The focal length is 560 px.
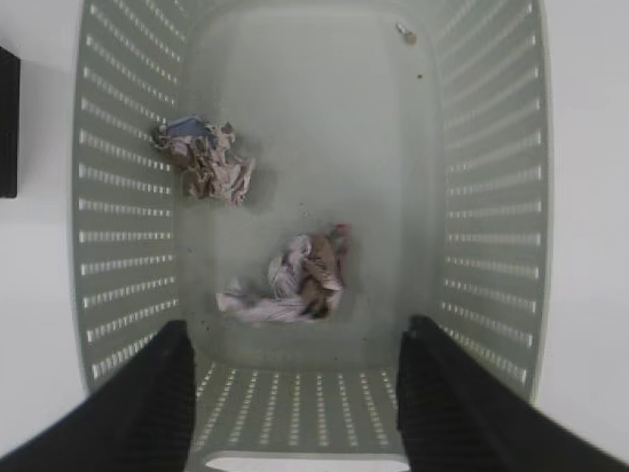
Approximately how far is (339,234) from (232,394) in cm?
8.9

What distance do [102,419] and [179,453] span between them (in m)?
0.03

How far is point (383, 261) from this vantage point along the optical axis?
273 millimetres

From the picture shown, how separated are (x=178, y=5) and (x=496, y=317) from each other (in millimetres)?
190

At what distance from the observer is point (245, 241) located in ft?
0.90

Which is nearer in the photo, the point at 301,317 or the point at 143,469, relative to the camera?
the point at 143,469

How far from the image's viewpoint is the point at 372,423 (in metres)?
0.22

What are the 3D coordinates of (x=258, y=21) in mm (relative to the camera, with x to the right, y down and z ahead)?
(-28, -106, 274)

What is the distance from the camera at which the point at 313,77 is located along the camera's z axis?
275mm

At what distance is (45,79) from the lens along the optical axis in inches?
10.85

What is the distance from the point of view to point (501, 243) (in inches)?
8.64

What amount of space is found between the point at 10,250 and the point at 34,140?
0.182 ft

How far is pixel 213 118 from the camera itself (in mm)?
273

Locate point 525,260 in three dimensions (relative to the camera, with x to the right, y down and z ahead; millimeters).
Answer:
(74, 8, 200)

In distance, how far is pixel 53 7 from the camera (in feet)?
0.91

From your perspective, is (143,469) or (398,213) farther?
(398,213)

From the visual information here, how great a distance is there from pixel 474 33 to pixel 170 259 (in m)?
0.17

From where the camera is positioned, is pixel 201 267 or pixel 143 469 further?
pixel 201 267

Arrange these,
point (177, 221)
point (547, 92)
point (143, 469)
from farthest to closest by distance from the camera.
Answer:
point (177, 221) → point (547, 92) → point (143, 469)

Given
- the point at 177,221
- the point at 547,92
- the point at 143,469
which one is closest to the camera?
the point at 143,469

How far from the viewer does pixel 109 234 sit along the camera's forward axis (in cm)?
20.6

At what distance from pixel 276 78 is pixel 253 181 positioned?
2.06 inches

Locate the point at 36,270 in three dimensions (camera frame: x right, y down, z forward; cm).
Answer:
(-13.6, 1.7, 27.4)
